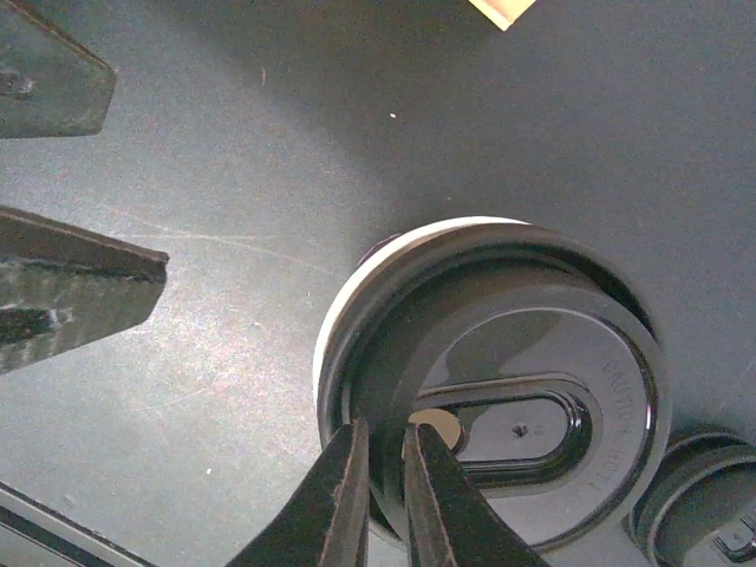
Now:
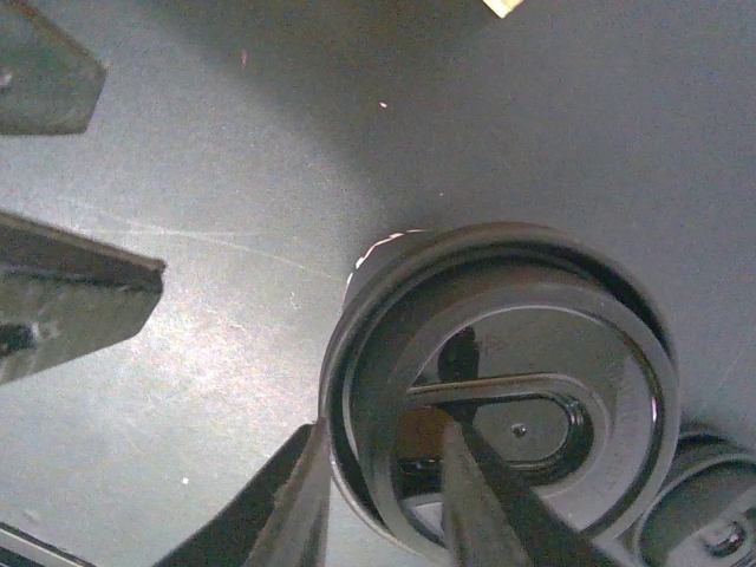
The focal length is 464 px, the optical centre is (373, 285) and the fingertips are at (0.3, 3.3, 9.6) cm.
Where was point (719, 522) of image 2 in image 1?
[737, 525]
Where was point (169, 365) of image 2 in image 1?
[194, 361]
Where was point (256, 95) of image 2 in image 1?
[275, 109]
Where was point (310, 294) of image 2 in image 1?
[324, 294]
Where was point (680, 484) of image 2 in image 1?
[696, 484]
